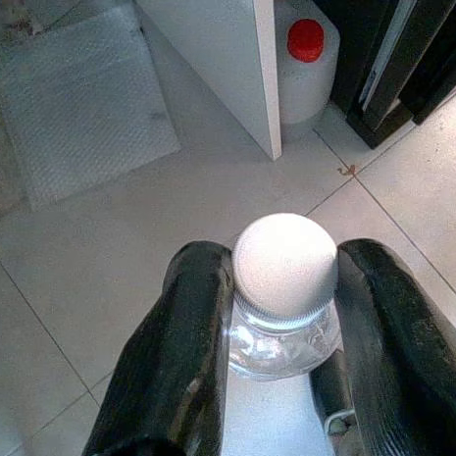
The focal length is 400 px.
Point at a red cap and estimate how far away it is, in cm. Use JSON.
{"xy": [308, 55], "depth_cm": 45.9}
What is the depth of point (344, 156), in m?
0.685
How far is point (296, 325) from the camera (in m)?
0.097
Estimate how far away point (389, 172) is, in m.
0.678
